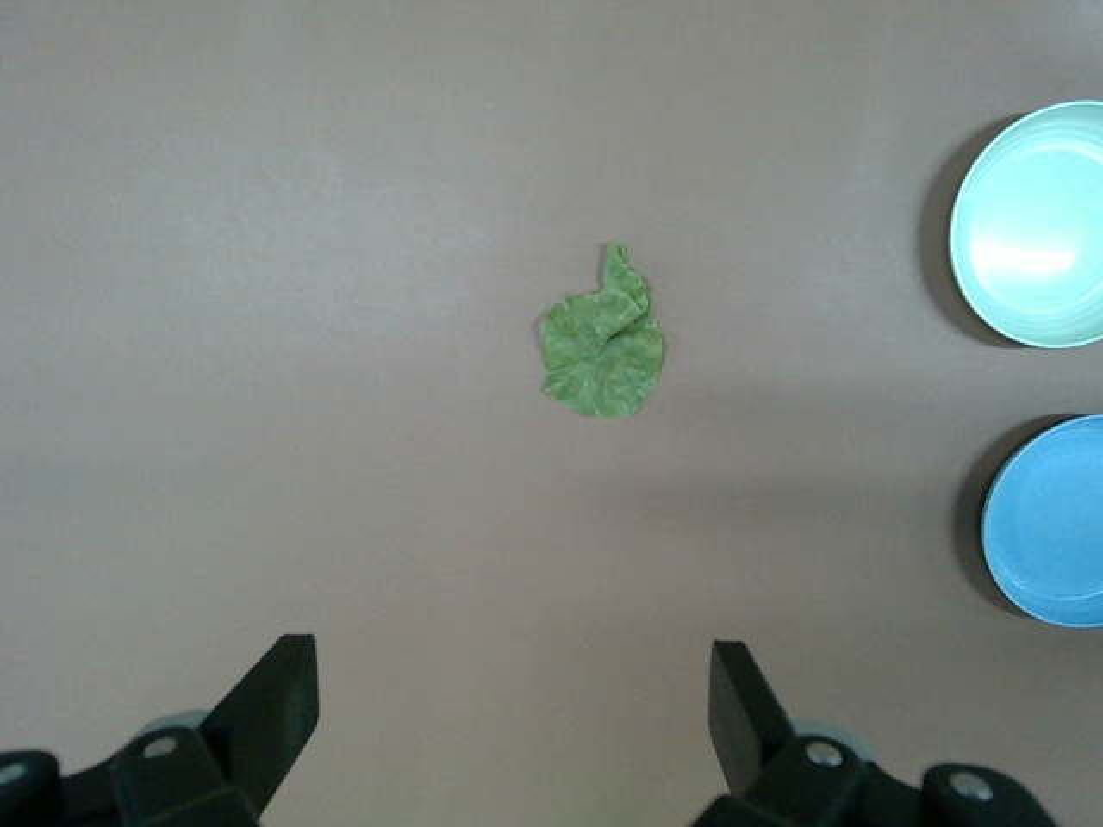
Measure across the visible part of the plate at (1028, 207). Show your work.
Physical size ≈ 18.6 cm
Opposite edges: (1026, 116), (1026, 343)
Size in pixels = 343 − 116 = 227 px
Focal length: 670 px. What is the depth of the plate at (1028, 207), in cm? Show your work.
Distance = focal length × physical size ÷ size in pixels = 670 × 18.6 ÷ 227 = 54.9 cm
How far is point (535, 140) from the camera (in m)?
0.57
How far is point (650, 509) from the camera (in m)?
0.62
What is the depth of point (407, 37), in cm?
55.5
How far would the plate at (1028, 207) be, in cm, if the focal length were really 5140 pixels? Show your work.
Distance = focal length × physical size ÷ size in pixels = 5140 × 18.6 ÷ 227 = 421.2 cm
